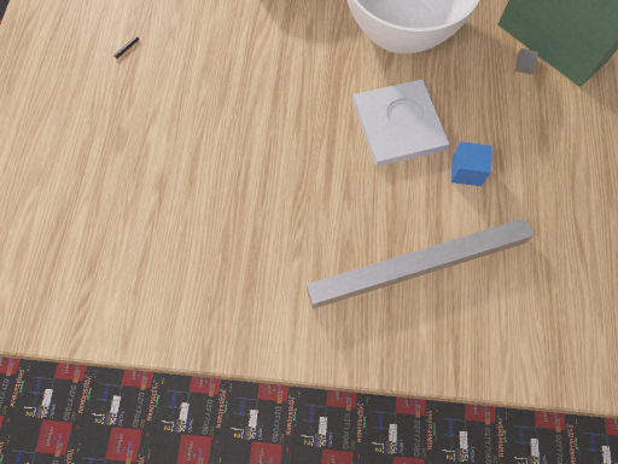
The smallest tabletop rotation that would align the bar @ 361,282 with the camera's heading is 71 deg.
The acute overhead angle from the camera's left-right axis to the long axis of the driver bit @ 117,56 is 52 deg.
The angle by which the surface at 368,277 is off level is 0 deg.
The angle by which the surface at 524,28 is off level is 90 deg.
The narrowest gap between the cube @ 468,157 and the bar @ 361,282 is 1.8 in.
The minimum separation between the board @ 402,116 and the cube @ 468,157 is 0.3 in.
